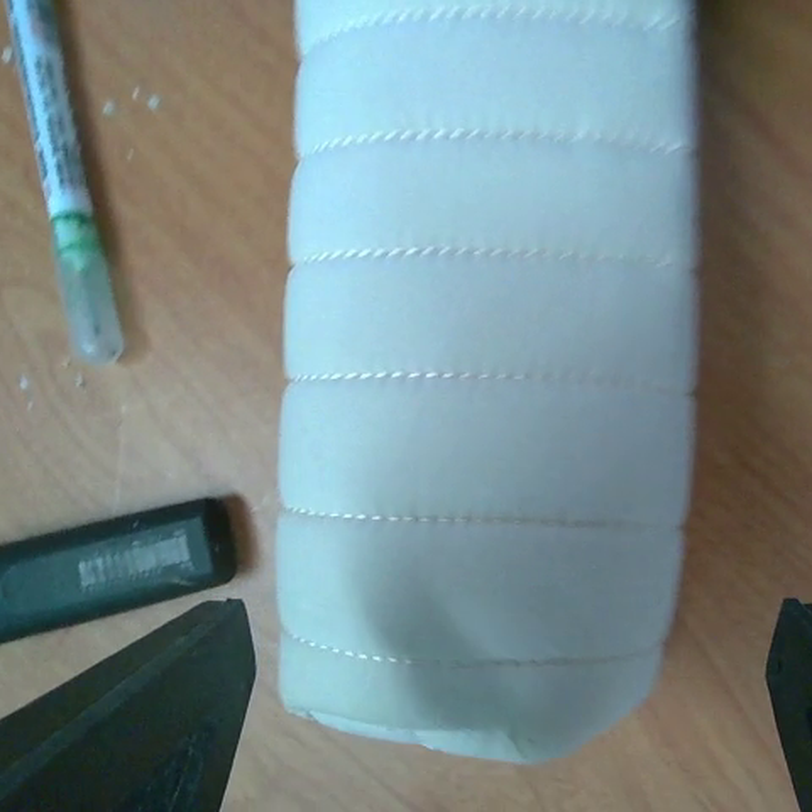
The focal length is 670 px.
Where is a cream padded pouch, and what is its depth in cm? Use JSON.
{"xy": [491, 371], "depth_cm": 12.5}
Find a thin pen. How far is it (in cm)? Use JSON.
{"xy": [65, 186], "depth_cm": 18.9}
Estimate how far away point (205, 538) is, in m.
0.17
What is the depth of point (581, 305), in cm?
12.5
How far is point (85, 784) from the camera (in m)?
0.06
